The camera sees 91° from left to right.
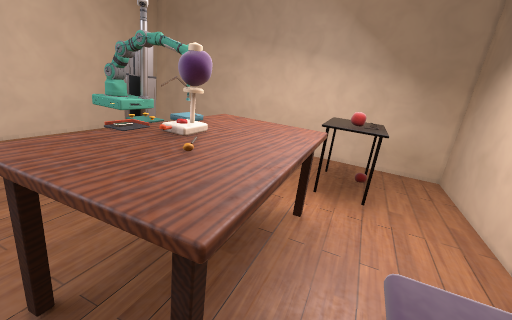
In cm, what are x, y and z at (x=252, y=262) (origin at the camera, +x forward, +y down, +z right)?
(153.4, 61.8, -2.1)

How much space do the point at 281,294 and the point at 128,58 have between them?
1.90 m

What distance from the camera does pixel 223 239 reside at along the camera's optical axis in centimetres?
58.0

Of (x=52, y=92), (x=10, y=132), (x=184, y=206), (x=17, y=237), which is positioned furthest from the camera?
(x=52, y=92)

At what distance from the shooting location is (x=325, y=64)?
3.71m

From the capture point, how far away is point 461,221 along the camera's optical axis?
7.996ft

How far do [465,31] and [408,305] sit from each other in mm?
3690

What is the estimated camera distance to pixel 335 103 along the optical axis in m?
3.77

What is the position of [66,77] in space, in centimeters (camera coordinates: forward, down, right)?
(350.6, -113.8, -261.3)

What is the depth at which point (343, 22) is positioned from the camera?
349.3cm

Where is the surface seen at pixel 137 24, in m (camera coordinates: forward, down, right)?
(4.322, -2.303, -2.014)

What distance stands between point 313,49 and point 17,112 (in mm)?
3940

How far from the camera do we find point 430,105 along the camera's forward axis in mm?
3317

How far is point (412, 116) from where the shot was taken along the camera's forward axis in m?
3.42

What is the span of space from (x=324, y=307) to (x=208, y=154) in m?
0.96

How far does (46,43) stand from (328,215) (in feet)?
12.94

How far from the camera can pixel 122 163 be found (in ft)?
2.84

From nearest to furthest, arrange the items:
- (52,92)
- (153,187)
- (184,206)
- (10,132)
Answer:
(184,206) → (153,187) → (10,132) → (52,92)

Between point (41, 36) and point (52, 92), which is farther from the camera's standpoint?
point (52, 92)

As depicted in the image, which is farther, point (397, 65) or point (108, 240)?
point (397, 65)

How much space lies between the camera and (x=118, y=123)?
4.375ft

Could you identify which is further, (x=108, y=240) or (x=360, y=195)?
(x=360, y=195)

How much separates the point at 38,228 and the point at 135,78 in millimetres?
1466
